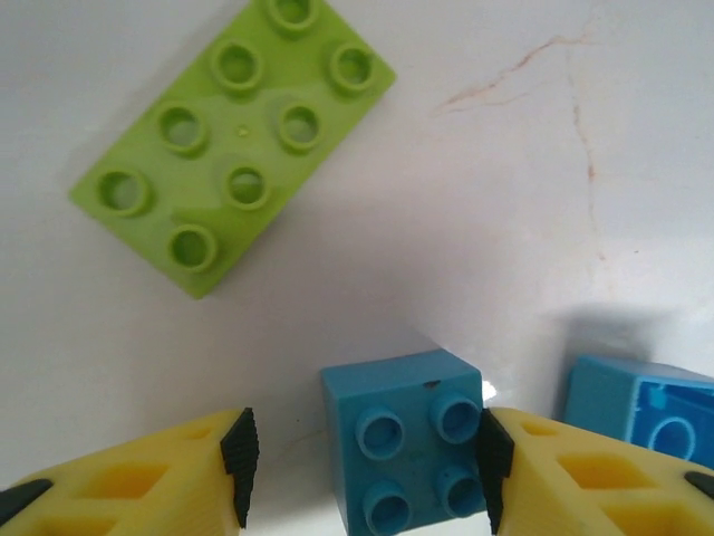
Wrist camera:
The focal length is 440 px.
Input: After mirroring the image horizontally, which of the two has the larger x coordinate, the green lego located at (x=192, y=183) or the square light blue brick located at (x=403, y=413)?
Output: the green lego
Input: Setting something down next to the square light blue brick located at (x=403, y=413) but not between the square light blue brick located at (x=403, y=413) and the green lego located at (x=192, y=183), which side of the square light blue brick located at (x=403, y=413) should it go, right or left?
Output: right
